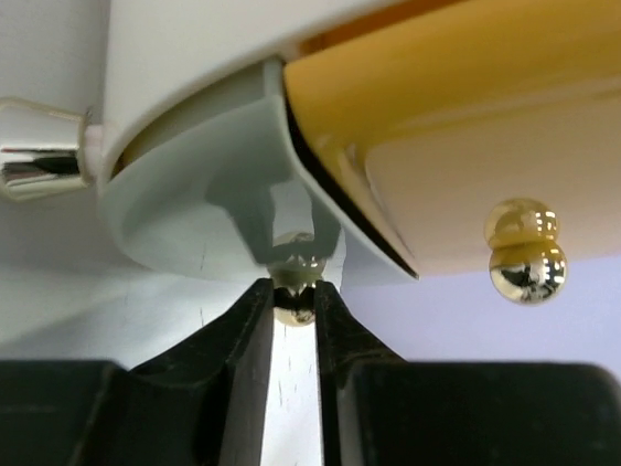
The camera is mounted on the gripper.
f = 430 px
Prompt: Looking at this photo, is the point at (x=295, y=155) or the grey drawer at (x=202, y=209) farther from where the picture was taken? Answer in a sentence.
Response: It would be the grey drawer at (x=202, y=209).

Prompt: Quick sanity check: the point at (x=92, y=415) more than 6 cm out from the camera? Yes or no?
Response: no

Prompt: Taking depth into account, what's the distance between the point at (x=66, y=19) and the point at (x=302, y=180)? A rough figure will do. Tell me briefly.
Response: Looks like 12 cm.

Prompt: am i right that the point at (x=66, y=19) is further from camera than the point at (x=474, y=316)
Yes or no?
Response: no

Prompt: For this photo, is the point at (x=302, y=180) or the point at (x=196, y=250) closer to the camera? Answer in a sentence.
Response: The point at (x=302, y=180) is closer to the camera.

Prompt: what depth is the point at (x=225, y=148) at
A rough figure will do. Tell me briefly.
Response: Roughly 7 cm.

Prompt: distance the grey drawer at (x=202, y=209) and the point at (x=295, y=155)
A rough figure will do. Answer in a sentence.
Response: I'd say 3 cm.

